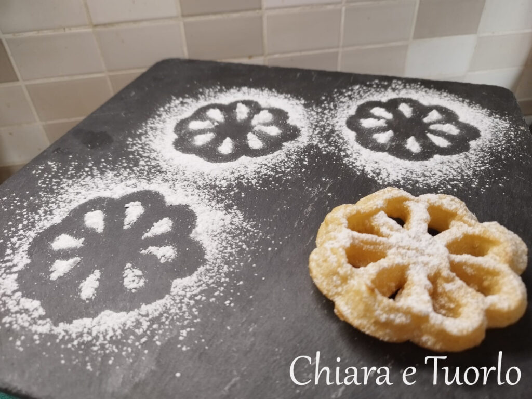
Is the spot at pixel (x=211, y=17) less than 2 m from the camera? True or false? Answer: True.
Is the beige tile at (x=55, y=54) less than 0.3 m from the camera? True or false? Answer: False.
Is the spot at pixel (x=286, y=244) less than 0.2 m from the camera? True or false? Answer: False.
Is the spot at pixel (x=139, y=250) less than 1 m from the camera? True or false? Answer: True.
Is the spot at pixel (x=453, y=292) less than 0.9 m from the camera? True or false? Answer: True.
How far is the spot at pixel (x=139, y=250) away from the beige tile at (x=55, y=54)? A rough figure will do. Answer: 34 cm.
